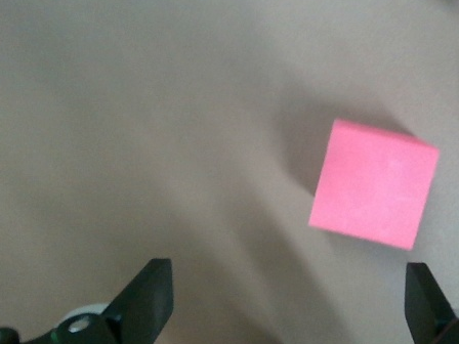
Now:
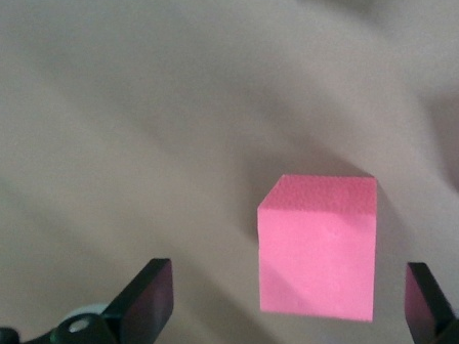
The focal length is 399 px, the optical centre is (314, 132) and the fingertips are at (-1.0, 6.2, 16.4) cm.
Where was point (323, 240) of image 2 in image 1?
[385, 164]
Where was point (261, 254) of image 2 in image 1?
[324, 168]
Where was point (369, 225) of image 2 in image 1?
[430, 159]
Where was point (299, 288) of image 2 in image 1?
[352, 207]
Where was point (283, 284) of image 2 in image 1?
[338, 199]
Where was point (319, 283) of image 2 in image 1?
[371, 205]
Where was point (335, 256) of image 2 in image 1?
[392, 182]
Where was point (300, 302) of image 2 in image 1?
[350, 222]
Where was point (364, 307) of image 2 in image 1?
[407, 236]
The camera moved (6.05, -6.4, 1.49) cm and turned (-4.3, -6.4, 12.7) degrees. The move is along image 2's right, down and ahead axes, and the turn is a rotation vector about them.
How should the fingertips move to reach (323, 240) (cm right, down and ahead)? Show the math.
Match in image 1: (385, 164)
Lens distortion: small
Without the rotation = (385, 164) rotated by (4.3, 6.4, -12.7) degrees = (434, 113)
Parallax in y = 113 - 240 = -127 px
Pixels from centre = 113 - 132 = -19 px
Depth = (focal length × move down - pixels from centre × move ahead) / parallax = (399 × (-6.4) - (-19) × 1.49) / (-127) = (-2553.6 - (-28.31)) / (-127) = -2525.29 / (-127) = 19.9 cm
Right of the camera = (x - centre x) × depth / focal length = (323 - 314) × 19.9 / 399 = 0.4 cm
Down from the camera = (y - centre y) × depth / focal length = (240 - 132) × 19.9 / 399 = 5.4 cm
From the fingertips = (right, down, depth) - fingertips = (0.4, 5.4, 19.9) - (-1.0, 6.2, 16.4) = (1.4, -0.8, 3.5) cm
Between the fingers? no
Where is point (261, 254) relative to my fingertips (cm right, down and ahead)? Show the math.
Match in image 1: (324, 168)
Lens distortion: small
Without the rotation = (324, 168) rotated by (4.3, 6.4, -12.7) degrees = (373, 130)
Parallax in y = 130 - 254 = -124 px
Pixels from centre = 130 - 132 = -2 px
Depth = (focal length × move down - pixels from centre × move ahead) / parallax = (399 × (-6.4) - (-2) × 1.49) / (-124) = (-2553.6 - (-2.98)) / (-124) = -2550.62 / (-124) = 20.6 cm
Right of the camera = (x - centre x) × depth / focal length = (261 - 314) × 20.6 / 399 = -2.7 cm
Down from the camera = (y - centre y) × depth / focal length = (254 - 132) × 20.6 / 399 = 6.3 cm
From the fingertips = (right, down, depth) - fingertips = (-2.7, 6.3, 20.6) - (-1.0, 6.2, 16.4) = (-1.7, 0.1, 4.2) cm
Between the fingers? no
